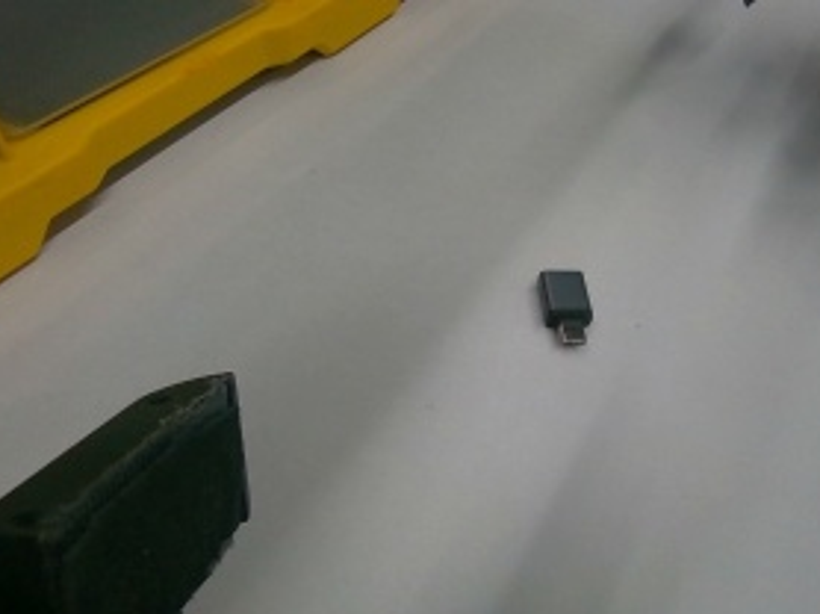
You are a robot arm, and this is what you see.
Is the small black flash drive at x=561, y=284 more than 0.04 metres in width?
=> no
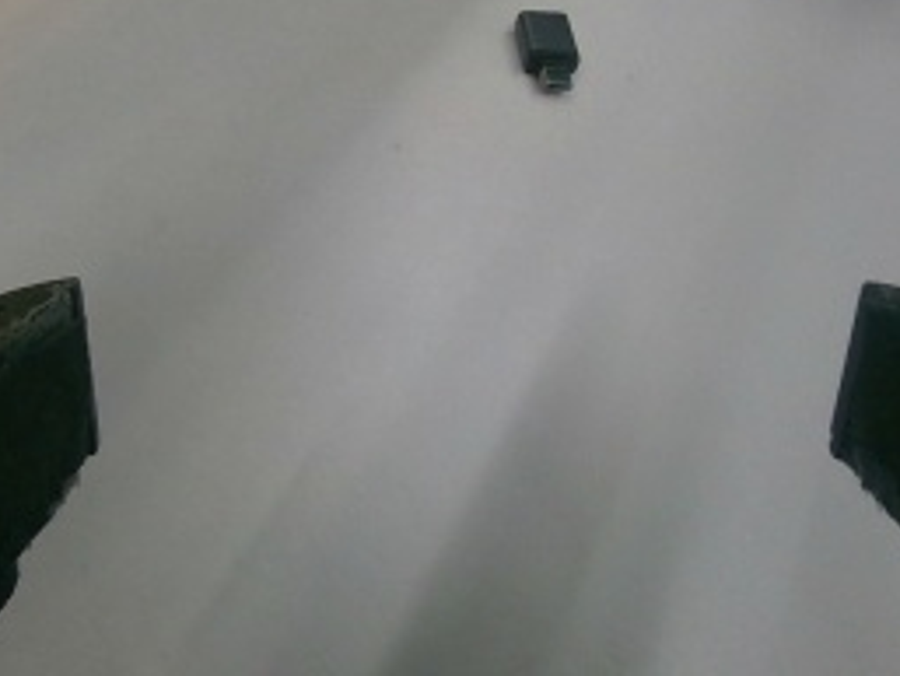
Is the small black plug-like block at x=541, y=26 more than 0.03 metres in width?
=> no
